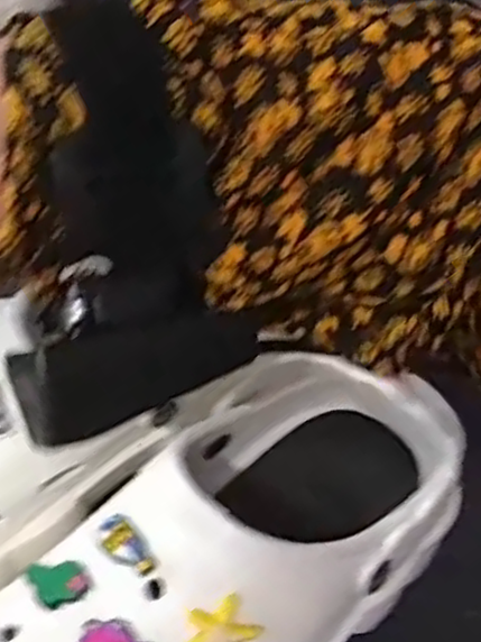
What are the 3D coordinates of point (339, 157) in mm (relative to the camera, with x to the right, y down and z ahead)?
(24, -39, 215)

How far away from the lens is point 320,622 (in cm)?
29.4

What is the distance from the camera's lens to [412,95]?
22.1 centimetres

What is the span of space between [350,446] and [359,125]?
18.6 cm

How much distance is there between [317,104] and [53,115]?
2.50 inches

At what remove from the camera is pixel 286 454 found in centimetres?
36.2

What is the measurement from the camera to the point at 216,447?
1.104ft

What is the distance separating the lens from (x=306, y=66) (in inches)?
8.26

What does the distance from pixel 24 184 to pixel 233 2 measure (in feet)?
0.253

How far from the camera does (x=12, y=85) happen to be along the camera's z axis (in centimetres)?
18.2

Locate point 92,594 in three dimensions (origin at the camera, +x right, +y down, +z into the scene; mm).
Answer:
(-53, 99, 274)

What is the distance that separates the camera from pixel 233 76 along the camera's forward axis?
7.94 inches

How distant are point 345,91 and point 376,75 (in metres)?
0.011

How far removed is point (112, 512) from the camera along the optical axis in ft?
0.953

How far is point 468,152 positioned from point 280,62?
0.057m

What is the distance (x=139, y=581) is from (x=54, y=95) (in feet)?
0.554

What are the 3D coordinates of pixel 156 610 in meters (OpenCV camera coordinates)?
(-0.030, 0.103, 0.270)

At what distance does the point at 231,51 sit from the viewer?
0.203 meters
